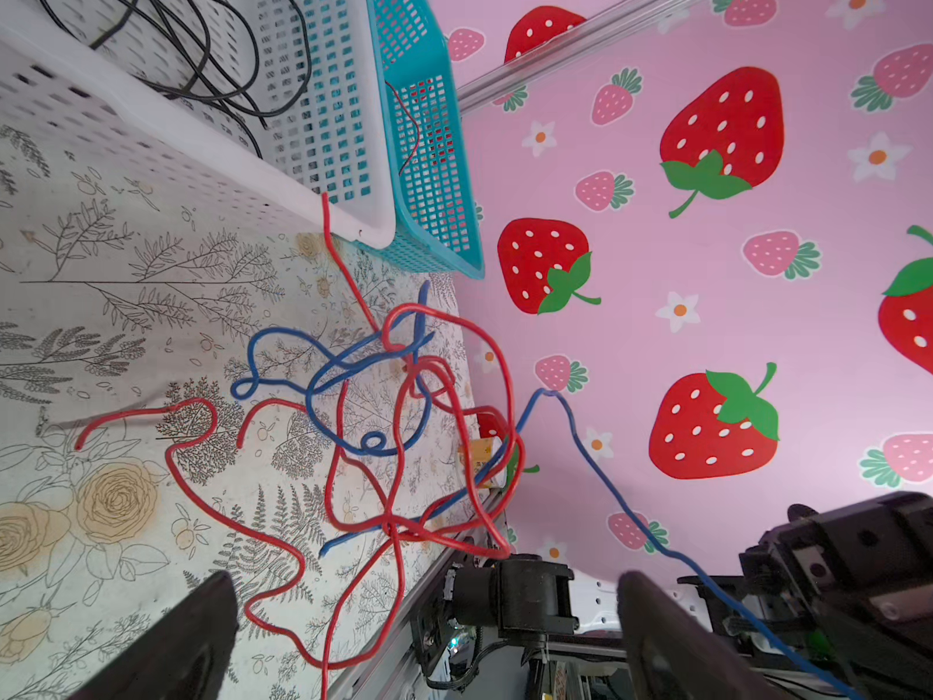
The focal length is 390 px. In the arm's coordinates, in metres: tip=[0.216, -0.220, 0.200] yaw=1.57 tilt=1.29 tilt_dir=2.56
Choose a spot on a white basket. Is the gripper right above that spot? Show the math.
White basket: pixel (82, 110)
Going straight down, the gripper lands at: (37, 593)
Gap right in the image ≈ -0.072 m, after correcting for the viewing angle (in raw pixels, the point is right of the landing spot)
Gap up in the image ≈ 0.164 m
Image right, in the arm's axes = (cos(yaw), sin(yaw)) = (cos(1.57), sin(1.57)) = (0.001, 1.000)
Image up, in the arm's axes = (-sin(yaw), cos(yaw)) = (-1.000, 0.001)
Move = gap right * image right + gap up * image up = -0.072 * (0.001, 1.000) + 0.164 * (-1.000, 0.001) = (-0.164, -0.072) m
New position = tip + move = (0.216, -0.220) + (-0.164, -0.072) = (0.052, -0.292) m
Distance to move = sqrt((-0.164)^2 + (-0.072)^2) = 0.179 m
Lined up (within 0.02 m)? 0.179 >= 0.02, so no
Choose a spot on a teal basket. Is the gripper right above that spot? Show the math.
Teal basket: pixel (436, 244)
Going straight down, the gripper lands at: (37, 593)
Gap right in the image ≈ 0.175 m
Gap up in the image ≈ 0.285 m
Image right, in the arm's axes = (cos(yaw), sin(yaw)) = (cos(1.57), sin(1.57)) = (0.001, 1.000)
Image up, in the arm's axes = (-sin(yaw), cos(yaw)) = (-1.000, 0.001)
Move = gap right * image right + gap up * image up = 0.175 * (0.001, 1.000) + 0.285 * (-1.000, 0.001) = (-0.285, 0.175) m
New position = tip + move = (0.216, -0.220) + (-0.285, 0.175) = (-0.069, -0.045) m
Distance to move = sqrt((-0.285)^2 + 0.175^2) = 0.334 m
Lined up (within 0.02 m)? 0.334 >= 0.02, so no
